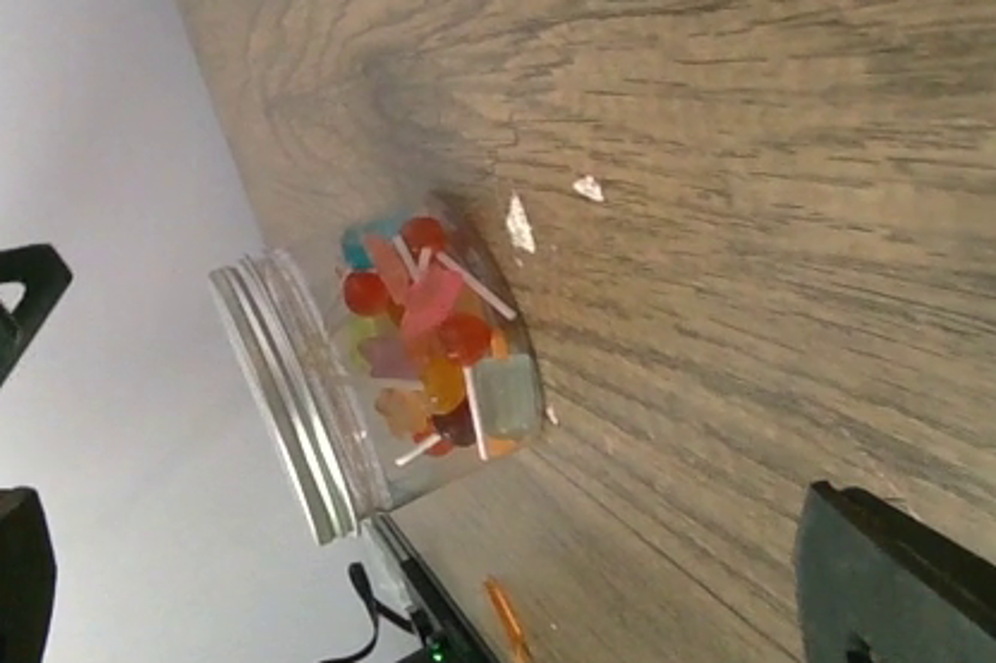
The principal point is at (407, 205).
If the gripper had to move its fingertip point to the jar, what x, y, z displacement in centimetres along the camera axes (x forward, y left, z up) would that be?
=> (14.7, 0.9, 0.2)
What are the camera-frame x, y, z coordinates of the lid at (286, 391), in centimetres? The axes are x forward, y left, z up.
=> (22.6, 2.9, -4.5)
